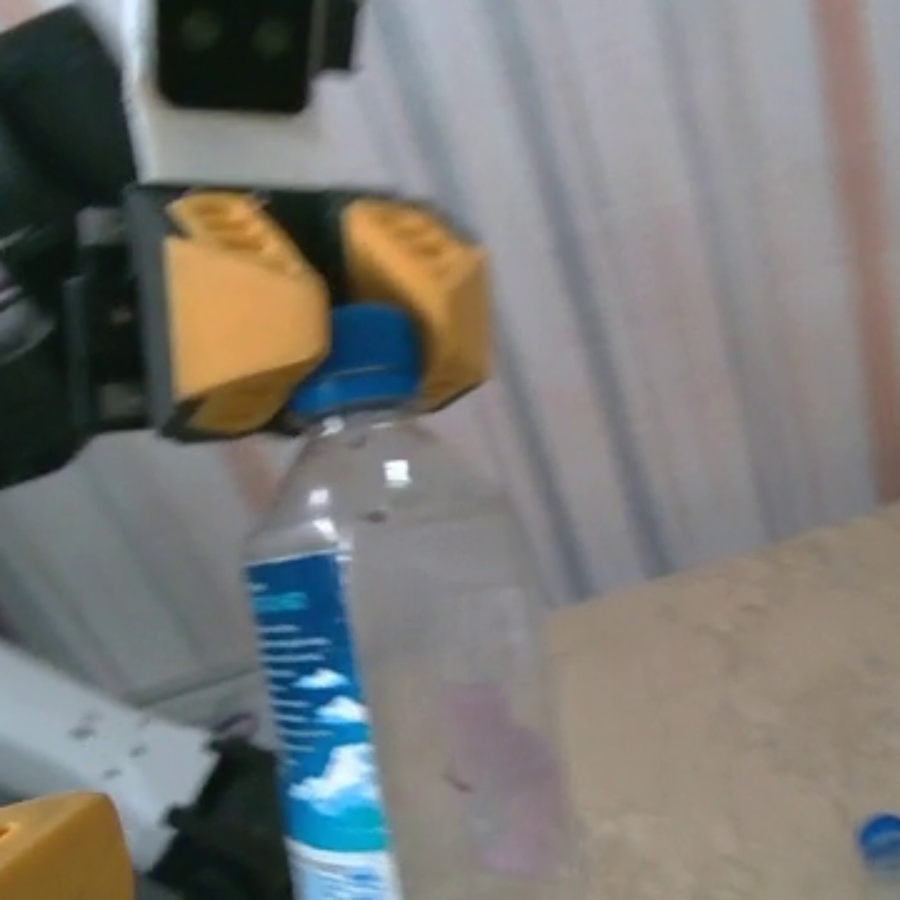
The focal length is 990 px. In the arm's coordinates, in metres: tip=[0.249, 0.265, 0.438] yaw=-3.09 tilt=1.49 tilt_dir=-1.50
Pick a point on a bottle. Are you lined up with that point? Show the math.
Bottle: at (411, 766)
Going straight down, the gripper lands: below the image
Error right in the image ≈ -0.052 m
Error up in the image ≈ 0.081 m
Image right, in the arm's axes = (cos(yaw), sin(yaw)) = (cos(-3.09), sin(-3.09)) = (-0.999, -0.052)
Image up, in the arm's axes = (-sin(yaw), cos(yaw)) = (0.052, -0.999)
Move = error right · image right + error up · image up = -0.052 · (-0.999, -0.052) + 0.081 · (0.052, -0.999) = (0.056, -0.078) m
New position = tip + move = (0.249, 0.265) + (0.056, -0.078) = (0.305, 0.187) m
Distance to move = √(0.056² + (-0.078)²) = 0.096 m
Lined up (within 0.02 m)? 0.096 ≥ 0.02, so no
